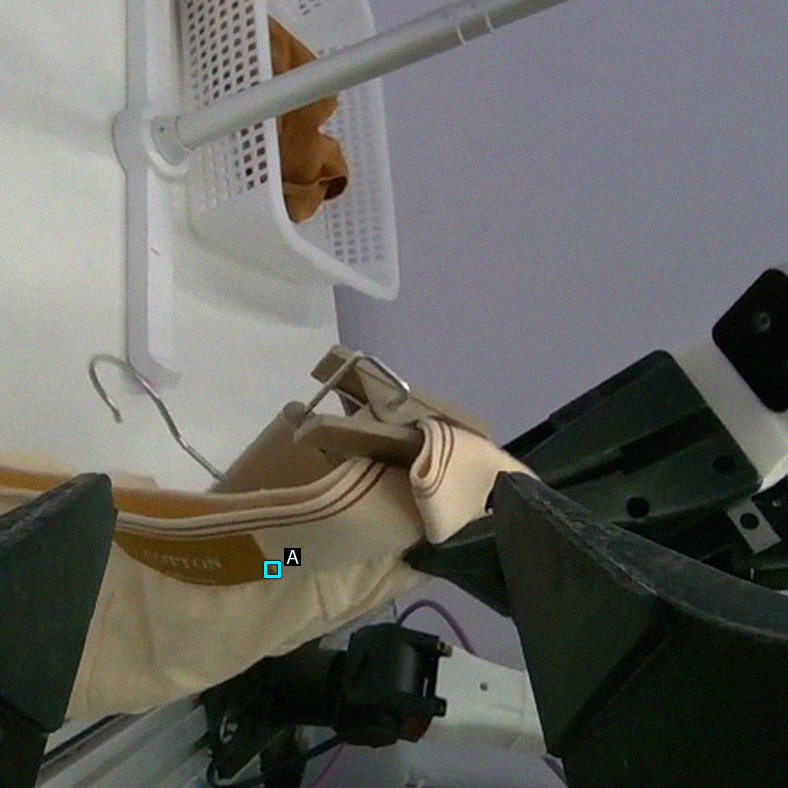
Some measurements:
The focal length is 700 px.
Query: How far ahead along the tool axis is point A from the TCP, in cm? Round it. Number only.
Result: 1
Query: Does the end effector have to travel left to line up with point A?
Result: yes
